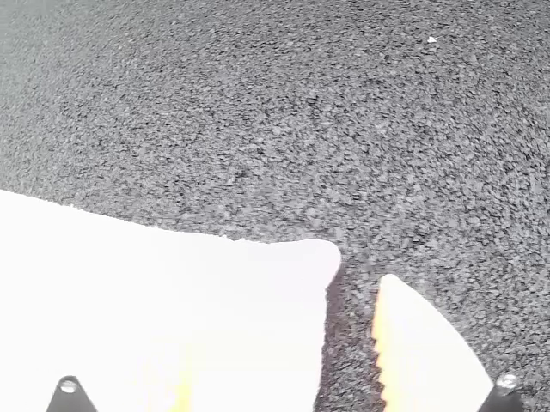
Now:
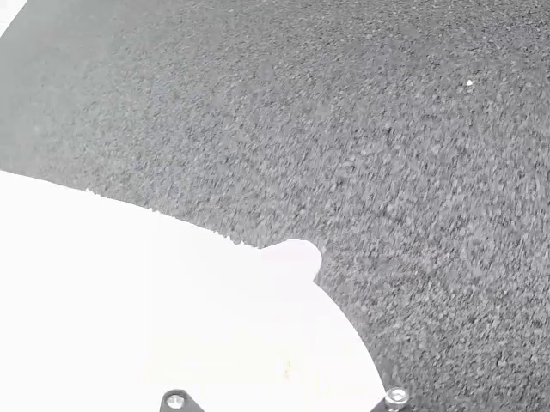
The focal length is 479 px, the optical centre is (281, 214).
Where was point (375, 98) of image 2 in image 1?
[298, 56]
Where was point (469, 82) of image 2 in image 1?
[432, 39]
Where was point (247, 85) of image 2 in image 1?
[137, 46]
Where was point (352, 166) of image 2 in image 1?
[260, 151]
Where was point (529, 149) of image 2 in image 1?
[519, 132]
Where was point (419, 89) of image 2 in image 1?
[361, 46]
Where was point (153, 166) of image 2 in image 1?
[24, 151]
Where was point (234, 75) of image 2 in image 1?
[124, 36]
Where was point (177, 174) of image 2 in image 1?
[47, 161]
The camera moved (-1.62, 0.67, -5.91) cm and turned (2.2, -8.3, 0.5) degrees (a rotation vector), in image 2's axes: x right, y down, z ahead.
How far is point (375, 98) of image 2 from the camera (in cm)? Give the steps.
In image 1: (298, 56)
Lens distortion: too large to triangulate
Depth by eye ~ 21.2 cm
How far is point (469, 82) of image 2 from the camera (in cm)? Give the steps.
In image 1: (432, 39)
Lens distortion: too large to triangulate
Depth by eye ~ 19.4 cm
